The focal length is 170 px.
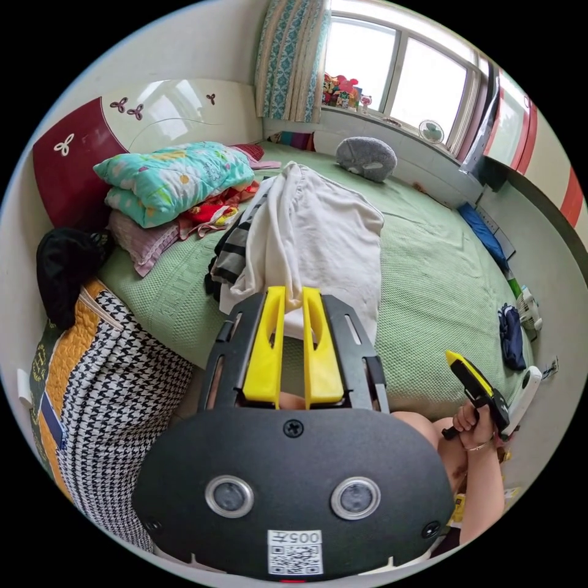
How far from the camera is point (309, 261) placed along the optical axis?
11.09 inches

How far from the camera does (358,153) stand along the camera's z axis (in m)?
0.97

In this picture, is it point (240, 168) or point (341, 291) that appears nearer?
point (341, 291)

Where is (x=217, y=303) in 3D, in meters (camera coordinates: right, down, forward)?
(-0.192, 0.016, 0.391)

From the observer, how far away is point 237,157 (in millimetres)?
600

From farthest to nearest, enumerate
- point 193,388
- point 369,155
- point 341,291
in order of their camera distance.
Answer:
point 369,155 > point 193,388 > point 341,291

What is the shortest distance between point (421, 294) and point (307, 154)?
1.55 metres

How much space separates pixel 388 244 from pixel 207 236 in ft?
2.12

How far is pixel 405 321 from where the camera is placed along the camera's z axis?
42.3cm

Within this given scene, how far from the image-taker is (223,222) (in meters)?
0.53

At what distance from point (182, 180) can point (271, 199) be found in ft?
1.12

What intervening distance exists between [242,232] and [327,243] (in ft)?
0.52

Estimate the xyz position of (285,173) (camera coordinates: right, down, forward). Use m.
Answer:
(-0.027, -0.283, 0.337)

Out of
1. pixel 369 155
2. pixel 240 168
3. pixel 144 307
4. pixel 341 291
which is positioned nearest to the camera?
pixel 341 291

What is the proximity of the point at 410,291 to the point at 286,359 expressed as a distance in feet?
1.41

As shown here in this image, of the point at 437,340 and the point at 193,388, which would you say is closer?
the point at 437,340

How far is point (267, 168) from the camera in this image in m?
0.92

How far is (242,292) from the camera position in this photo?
0.20 m

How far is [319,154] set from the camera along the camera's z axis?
1.31 metres

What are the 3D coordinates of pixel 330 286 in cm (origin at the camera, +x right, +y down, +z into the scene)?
(5.6, -1.7, 28.5)

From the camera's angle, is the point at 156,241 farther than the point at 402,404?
Yes

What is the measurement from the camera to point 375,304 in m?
0.34

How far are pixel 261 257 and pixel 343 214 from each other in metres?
0.28
